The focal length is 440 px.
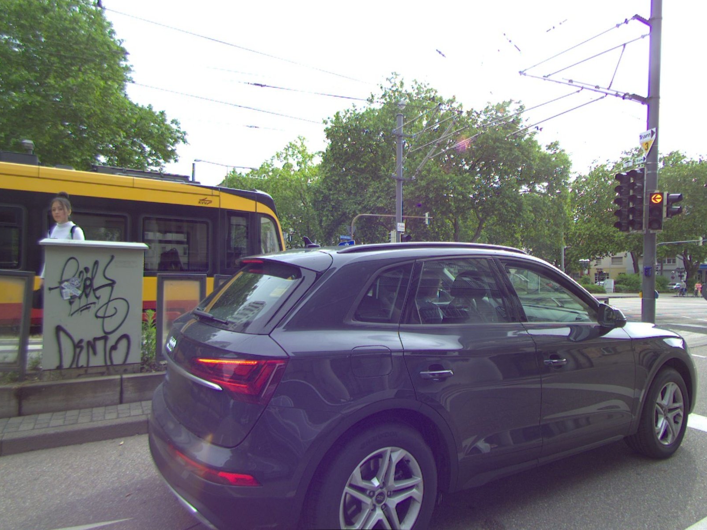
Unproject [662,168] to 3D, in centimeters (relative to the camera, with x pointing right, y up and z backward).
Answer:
(4556, 1356, -6349)

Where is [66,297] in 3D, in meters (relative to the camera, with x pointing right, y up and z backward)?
(-2.64, -0.29, -4.05)

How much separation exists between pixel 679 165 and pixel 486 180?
3939cm

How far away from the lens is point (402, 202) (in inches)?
1700

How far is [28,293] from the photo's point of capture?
427 centimetres

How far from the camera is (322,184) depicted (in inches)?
1768

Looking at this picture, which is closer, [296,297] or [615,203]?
[296,297]

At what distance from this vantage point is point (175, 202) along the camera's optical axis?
998cm

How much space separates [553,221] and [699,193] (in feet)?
126

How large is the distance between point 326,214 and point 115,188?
35.4m

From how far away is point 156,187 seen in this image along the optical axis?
9789 mm

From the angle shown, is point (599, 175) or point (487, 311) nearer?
point (487, 311)

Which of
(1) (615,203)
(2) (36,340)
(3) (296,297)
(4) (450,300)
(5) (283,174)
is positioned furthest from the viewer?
(5) (283,174)

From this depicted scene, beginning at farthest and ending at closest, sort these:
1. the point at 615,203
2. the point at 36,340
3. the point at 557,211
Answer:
the point at 557,211 > the point at 615,203 > the point at 36,340

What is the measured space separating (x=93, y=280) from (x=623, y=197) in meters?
10.6

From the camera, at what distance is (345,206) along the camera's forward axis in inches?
1740

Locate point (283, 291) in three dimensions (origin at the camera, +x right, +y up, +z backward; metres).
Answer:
(-0.35, -0.13, -2.18)

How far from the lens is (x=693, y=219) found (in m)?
58.4

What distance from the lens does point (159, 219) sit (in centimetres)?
1175

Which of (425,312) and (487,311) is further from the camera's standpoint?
(425,312)

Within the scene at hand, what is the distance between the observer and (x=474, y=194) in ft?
121

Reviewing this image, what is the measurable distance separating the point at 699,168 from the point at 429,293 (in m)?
73.3

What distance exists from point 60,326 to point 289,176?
5071 centimetres
